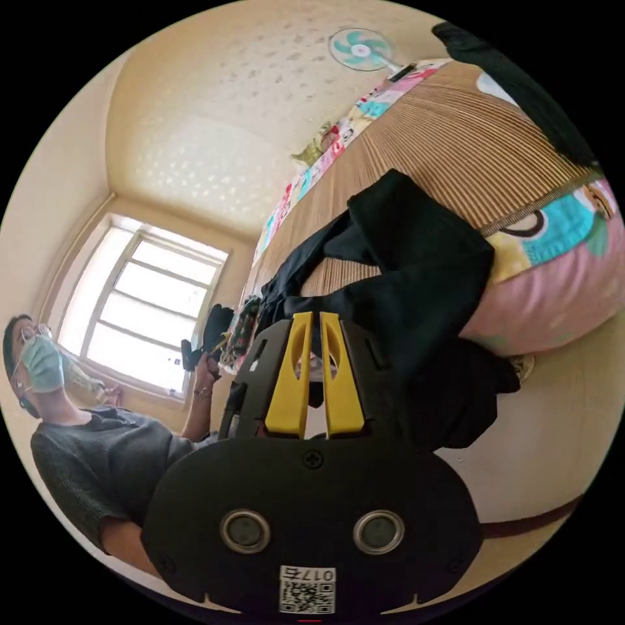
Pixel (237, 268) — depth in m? 2.30 m.
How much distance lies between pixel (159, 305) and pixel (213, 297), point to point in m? 0.75 m.
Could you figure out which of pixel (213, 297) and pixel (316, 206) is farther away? Pixel (213, 297).
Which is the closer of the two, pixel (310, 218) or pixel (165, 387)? Pixel (310, 218).
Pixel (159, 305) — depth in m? 1.85 m.
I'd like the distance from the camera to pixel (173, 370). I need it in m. 1.75 m.
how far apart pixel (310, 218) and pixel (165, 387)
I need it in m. 2.31 m.
